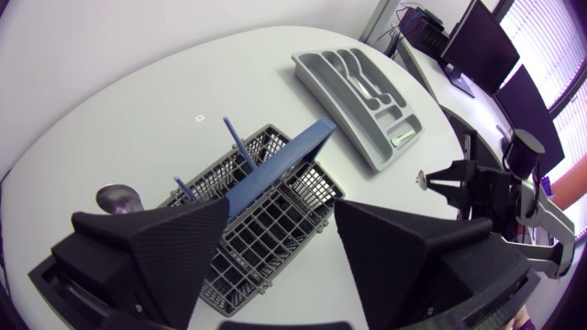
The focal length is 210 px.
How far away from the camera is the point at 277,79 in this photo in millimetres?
520

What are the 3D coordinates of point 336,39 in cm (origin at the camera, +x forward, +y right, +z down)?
(71.5, 20.0, -42.9)

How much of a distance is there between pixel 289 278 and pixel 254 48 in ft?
1.957

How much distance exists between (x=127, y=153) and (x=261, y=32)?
0.556 meters

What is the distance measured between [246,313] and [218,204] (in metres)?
0.291

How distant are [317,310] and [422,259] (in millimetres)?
346

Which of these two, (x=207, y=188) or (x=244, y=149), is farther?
(x=207, y=188)

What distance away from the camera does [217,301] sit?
0.571ft

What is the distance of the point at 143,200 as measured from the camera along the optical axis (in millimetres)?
304

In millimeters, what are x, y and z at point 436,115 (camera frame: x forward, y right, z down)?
(651, 592, -135)

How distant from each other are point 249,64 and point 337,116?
0.272 meters

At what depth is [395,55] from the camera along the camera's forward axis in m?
1.249

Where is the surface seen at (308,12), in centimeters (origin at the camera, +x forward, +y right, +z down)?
(74.2, 10.1, -58.3)

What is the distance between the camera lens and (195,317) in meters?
0.230

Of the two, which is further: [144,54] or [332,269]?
[144,54]

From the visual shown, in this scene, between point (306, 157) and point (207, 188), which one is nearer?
point (207, 188)

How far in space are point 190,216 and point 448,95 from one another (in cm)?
117.2

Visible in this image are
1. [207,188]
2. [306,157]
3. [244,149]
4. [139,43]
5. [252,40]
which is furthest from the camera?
[252,40]

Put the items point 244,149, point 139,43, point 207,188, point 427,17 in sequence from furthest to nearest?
1. point 427,17
2. point 139,43
3. point 207,188
4. point 244,149

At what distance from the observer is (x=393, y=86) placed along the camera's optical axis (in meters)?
0.567

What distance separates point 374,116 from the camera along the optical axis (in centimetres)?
46.8

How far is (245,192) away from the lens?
14.1cm

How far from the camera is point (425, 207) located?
43.0cm
